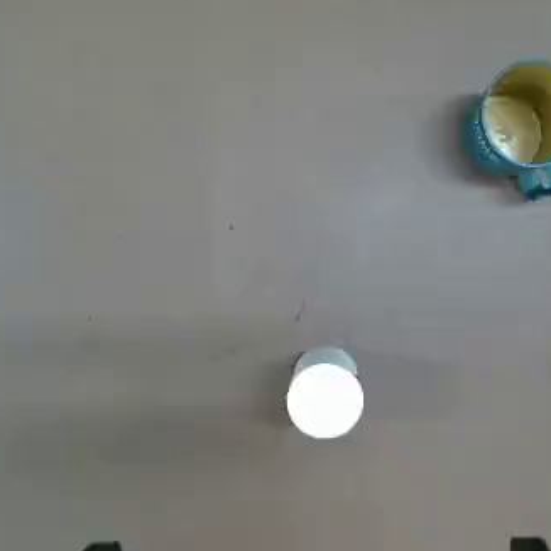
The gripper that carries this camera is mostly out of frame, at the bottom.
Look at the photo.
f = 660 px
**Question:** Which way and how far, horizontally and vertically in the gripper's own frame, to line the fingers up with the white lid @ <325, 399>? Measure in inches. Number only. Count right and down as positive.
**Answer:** -0.7, 1.9

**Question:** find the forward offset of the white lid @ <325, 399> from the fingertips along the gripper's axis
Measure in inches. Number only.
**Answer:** 13.0

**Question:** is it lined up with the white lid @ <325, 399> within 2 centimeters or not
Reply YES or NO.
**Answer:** NO.

